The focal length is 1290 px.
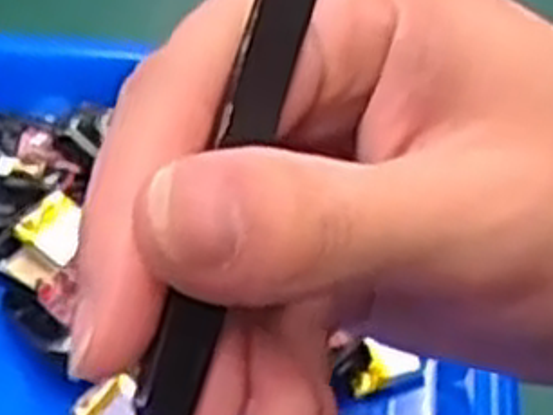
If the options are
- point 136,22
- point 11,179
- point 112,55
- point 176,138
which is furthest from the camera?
point 136,22

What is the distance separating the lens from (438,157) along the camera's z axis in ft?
0.661

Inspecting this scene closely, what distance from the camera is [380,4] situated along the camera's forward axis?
20.6cm

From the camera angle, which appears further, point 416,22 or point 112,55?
point 112,55

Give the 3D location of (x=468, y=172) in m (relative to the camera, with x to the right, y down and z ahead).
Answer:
(0.030, -0.005, 0.199)

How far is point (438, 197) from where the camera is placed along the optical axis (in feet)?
0.637

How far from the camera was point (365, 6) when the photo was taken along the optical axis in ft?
0.674

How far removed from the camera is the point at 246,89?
7.94 inches

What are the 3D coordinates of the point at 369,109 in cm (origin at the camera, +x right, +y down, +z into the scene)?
(1.5, -1.6, 21.0)

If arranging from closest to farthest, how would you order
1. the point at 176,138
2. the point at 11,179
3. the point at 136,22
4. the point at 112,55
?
the point at 176,138
the point at 11,179
the point at 112,55
the point at 136,22

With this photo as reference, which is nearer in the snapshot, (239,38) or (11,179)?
(239,38)

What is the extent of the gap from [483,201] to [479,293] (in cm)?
1.4

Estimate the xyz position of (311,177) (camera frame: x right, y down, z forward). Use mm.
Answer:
(5, -4, 189)

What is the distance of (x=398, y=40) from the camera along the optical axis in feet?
0.671

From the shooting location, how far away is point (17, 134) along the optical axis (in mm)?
413

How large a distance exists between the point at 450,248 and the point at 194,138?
0.136 feet

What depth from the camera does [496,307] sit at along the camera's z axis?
0.199 metres

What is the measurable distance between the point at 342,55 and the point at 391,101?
1.1cm

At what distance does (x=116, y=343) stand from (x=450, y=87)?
0.219 feet

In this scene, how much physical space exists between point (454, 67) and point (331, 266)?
4.2 cm

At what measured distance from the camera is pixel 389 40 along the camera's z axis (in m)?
0.204
